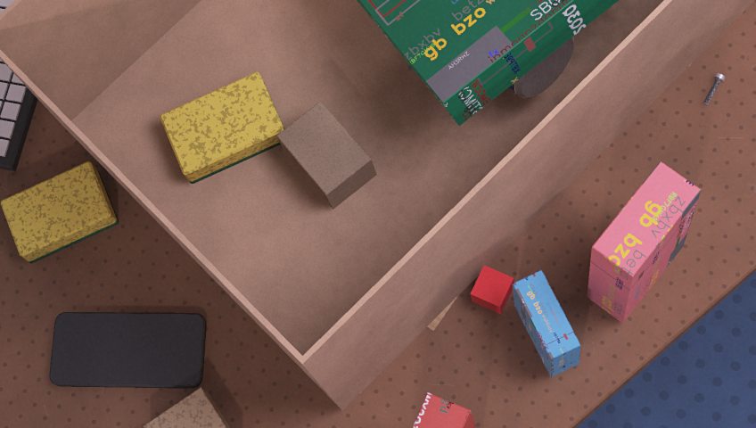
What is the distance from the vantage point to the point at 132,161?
4.562 feet

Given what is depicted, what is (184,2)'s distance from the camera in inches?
55.57

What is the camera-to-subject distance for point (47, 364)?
1.344 metres

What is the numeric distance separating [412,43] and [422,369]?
0.966 ft

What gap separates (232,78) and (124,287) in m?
0.229

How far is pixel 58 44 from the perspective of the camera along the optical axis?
129.7cm

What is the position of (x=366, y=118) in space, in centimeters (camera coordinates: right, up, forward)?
(-1.1, 9.2, 137.6)

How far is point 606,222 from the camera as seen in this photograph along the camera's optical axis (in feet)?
4.337

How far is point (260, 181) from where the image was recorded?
1369 mm

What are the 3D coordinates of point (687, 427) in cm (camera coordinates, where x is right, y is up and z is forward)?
(43.0, -29.6, 199.7)

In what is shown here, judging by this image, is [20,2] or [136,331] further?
[136,331]

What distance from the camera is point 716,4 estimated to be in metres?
1.264

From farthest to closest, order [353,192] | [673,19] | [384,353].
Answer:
[353,192] > [384,353] > [673,19]

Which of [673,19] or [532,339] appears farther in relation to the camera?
[532,339]

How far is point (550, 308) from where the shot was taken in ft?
3.998

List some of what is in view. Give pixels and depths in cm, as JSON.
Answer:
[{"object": "box", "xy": [641, 242], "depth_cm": 113.8}]

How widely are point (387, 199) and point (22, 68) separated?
0.352 meters

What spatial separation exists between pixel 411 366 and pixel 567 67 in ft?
1.053
